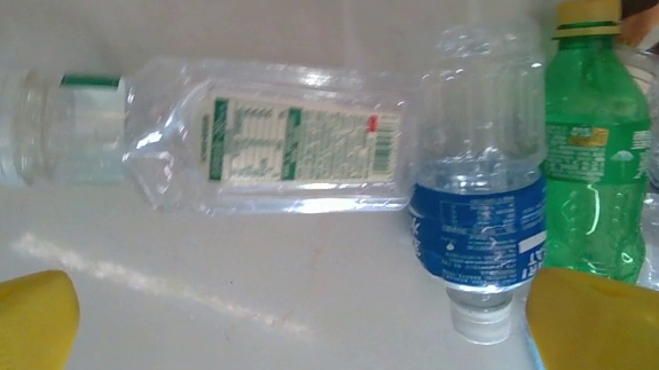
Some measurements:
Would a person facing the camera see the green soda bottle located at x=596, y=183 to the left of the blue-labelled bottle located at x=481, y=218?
yes
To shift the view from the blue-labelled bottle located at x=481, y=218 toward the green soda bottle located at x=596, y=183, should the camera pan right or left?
right
